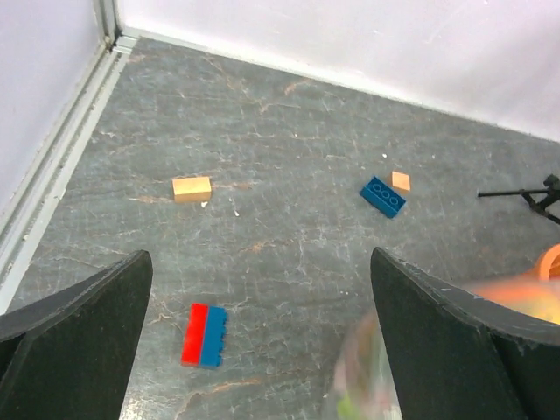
Q1. Does pixel (x=31, y=146) appear deeper in the image than pixel (x=299, y=35)?
A1. No

Q2. What is the Euclidean distance between pixel (x=176, y=70) and pixel (x=463, y=262)? Reply in plain English.
A2. Around 56.1 centimetres.

Q3. Tell me if pixel (x=176, y=70) is beyond 200 centimetres from the camera.
A3. No

Q4. Which one is farther, camera-wise: pixel (x=62, y=107) or pixel (x=479, y=109)? Reply in plain English.
A4. Pixel (x=479, y=109) is the farther one.

